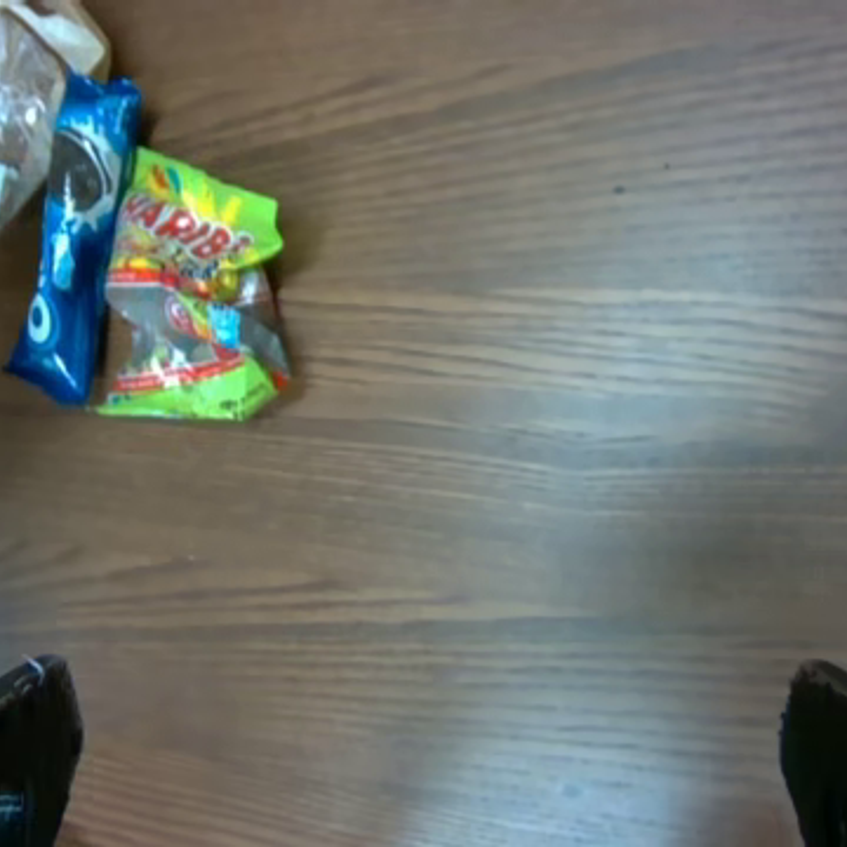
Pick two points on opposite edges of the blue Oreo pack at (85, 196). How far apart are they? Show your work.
True size ~ 18.6 cm
Endpoints: (47, 390), (108, 84)
Size in pixels = sqrt((108 - 47)**2 + (390 - 84)**2) = 312 px
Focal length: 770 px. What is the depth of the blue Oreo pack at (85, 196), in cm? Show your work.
Depth = focal length * true size / size in pixels = 770 * 18.6 / 312 = 45.9 cm
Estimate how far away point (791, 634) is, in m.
0.360
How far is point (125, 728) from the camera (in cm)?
48.1
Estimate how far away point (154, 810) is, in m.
0.475
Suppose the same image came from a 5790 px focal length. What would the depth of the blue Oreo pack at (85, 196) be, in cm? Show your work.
Depth = focal length * true size / size in pixels = 5790 * 18.6 / 312 = 345.2 cm
